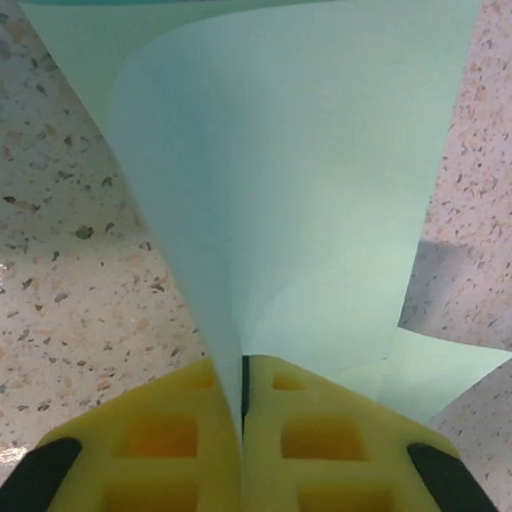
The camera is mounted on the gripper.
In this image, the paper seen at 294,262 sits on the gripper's right.
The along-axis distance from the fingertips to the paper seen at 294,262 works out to 5.1 cm.
